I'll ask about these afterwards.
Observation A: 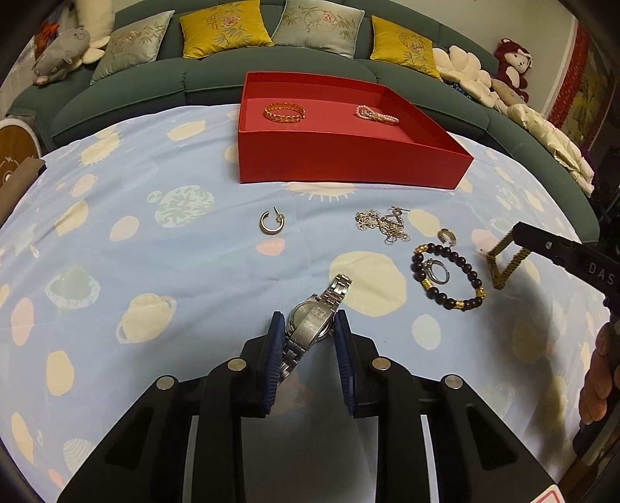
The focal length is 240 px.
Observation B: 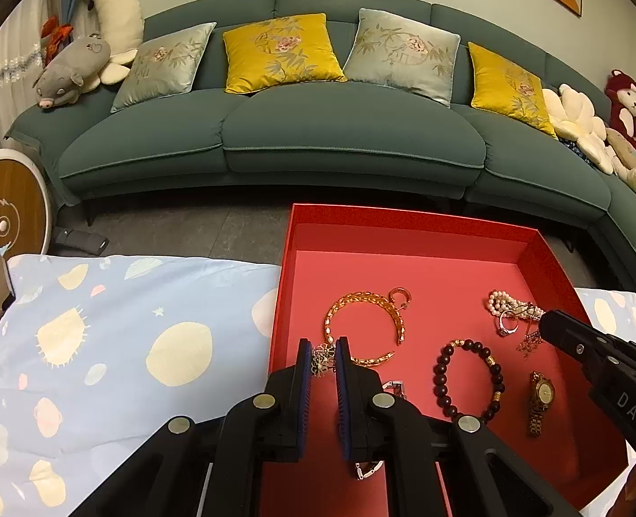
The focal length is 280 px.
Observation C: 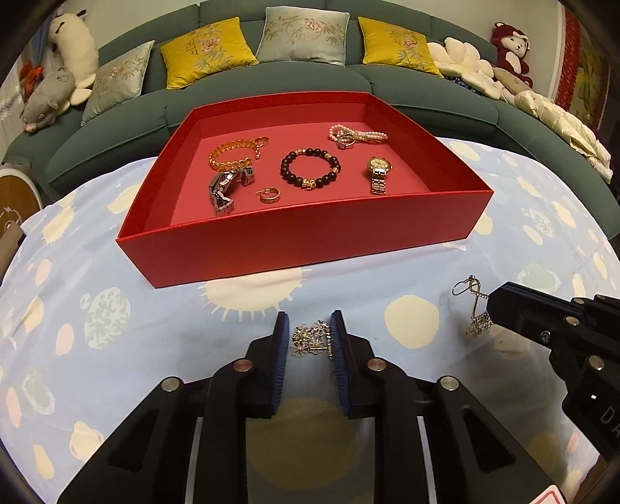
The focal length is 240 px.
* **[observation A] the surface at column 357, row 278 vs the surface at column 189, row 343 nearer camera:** The surface at column 189, row 343
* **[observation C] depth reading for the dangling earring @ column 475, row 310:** 13 centimeters
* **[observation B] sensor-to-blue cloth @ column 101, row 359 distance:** 16 centimeters
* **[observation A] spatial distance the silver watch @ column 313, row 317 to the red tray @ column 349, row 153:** 14 centimeters
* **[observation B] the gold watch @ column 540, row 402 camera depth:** 13 centimeters
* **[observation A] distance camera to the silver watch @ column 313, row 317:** 12 centimeters
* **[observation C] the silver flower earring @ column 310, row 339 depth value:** 12 centimeters
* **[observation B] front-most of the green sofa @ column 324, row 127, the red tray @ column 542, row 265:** The red tray
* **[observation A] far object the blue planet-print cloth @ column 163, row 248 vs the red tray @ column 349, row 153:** The red tray
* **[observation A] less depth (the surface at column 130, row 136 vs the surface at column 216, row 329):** The surface at column 216, row 329
